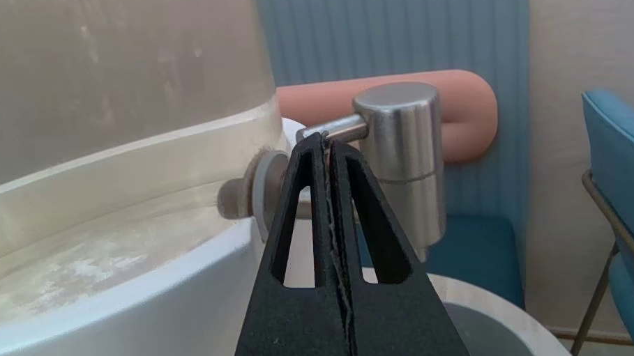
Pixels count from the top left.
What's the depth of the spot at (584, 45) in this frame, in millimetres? 947 millimetres.
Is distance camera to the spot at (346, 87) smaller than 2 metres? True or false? True.
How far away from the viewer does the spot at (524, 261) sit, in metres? 1.186 metres.
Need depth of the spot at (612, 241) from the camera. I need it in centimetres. 111.2 centimetres.
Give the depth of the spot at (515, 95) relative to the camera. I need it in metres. 1.009 metres.
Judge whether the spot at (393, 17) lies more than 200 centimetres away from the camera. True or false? False.
